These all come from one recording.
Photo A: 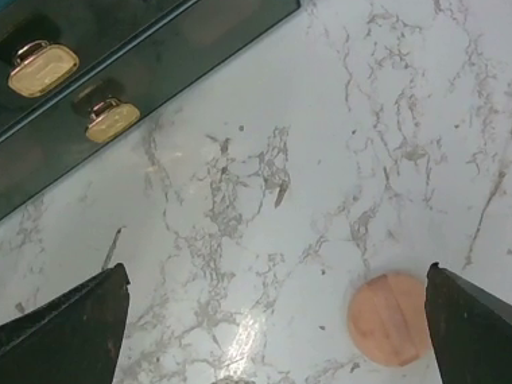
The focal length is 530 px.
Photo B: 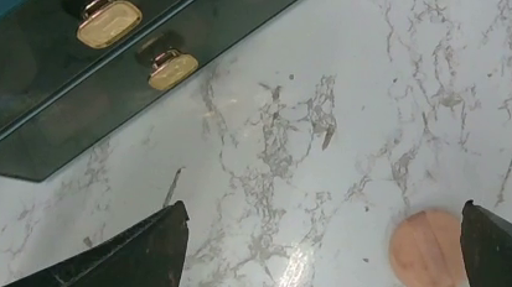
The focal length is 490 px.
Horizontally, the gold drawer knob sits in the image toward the left.
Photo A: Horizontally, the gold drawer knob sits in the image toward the left.
